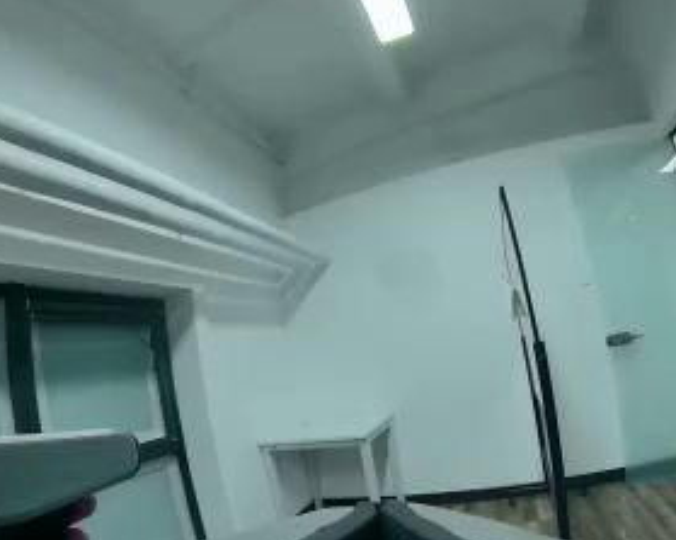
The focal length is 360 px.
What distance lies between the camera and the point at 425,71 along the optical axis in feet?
9.571

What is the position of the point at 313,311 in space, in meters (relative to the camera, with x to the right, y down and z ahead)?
(-0.203, 0.336, 3.003)

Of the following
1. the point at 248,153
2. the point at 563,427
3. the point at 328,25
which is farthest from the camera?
the point at 248,153

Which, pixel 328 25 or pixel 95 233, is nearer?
pixel 95 233

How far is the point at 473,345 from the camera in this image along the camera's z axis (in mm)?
2415

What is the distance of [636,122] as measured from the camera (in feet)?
7.190

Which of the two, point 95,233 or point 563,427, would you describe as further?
point 563,427

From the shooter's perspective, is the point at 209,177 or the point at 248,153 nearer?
the point at 209,177

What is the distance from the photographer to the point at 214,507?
1903mm

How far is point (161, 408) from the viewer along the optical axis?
2098 millimetres

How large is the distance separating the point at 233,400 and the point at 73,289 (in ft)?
3.839

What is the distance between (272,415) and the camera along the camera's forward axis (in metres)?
2.611

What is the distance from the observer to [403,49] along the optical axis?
8.719 feet

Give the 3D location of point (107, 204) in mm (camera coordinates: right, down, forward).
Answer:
(-1007, -305, 1502)

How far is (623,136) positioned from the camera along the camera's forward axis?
2228 millimetres

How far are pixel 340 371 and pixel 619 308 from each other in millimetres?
2097

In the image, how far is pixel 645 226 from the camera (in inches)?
79.45

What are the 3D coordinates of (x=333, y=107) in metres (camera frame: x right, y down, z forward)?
(-0.058, -1.434, 3.166)

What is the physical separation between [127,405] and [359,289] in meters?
1.807

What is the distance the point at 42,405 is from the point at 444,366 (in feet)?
7.996

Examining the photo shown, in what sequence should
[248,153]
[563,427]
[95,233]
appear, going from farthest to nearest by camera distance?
[248,153] → [563,427] → [95,233]

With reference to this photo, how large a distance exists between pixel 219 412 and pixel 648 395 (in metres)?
2.793

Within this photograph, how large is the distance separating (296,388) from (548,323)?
6.681 feet
